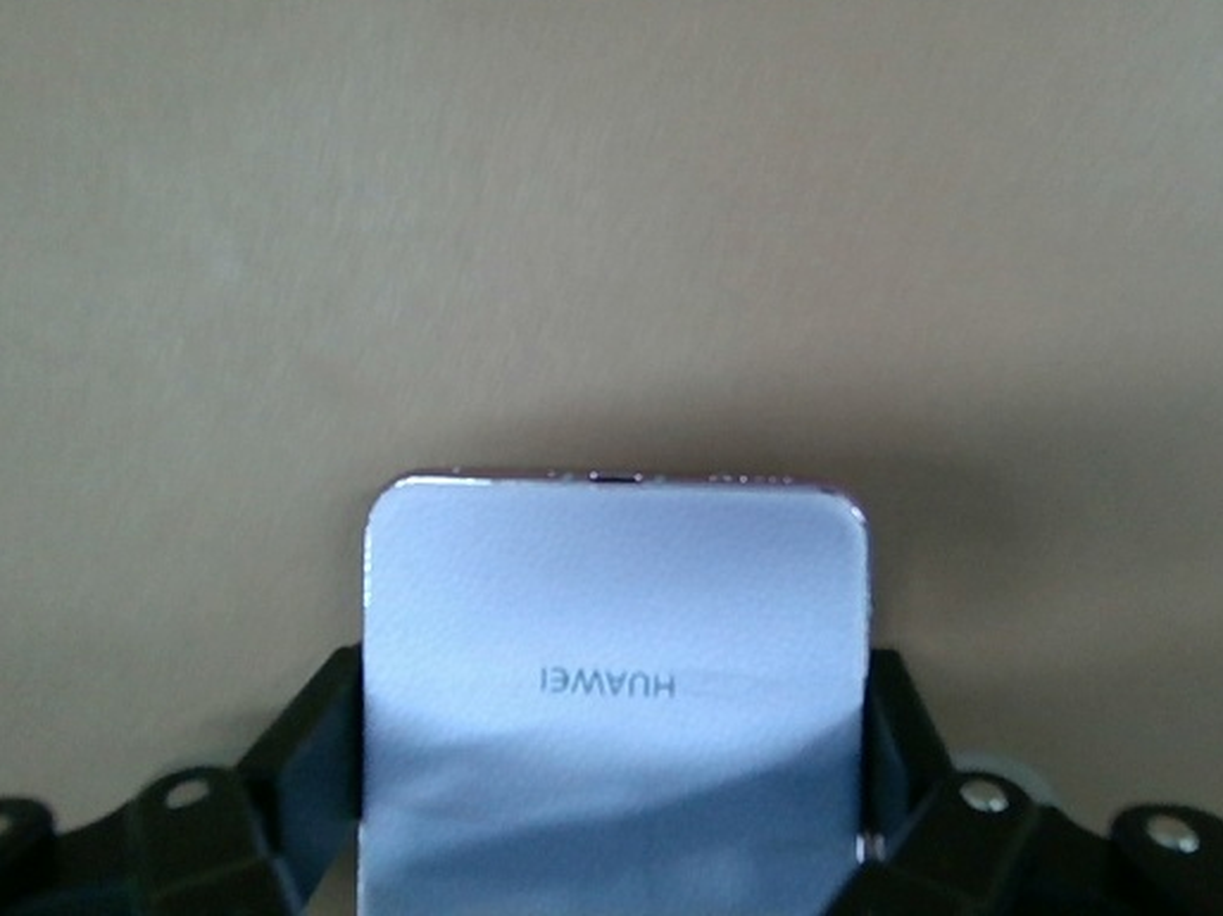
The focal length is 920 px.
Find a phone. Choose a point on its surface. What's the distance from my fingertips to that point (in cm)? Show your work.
Where the fingertips would meet: at (625, 684), depth: about 16.4 cm
Phone: at (615, 664), depth: about 13.0 cm
Ahead = object depth - fingertip depth = 13.0 - 16.4 = -3.4 cm
Right of the fingertips: about 0.1 cm
Down from the fingertips: about -1.5 cm
Total distance = sqrt(ahead^2 + right^2 + down^2) = sqrt((-3.4)^2 + 0.1^2 + (-1.5)^2) = 3.7 cm
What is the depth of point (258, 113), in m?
0.152
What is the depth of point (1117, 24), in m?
0.157
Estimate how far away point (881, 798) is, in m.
0.127
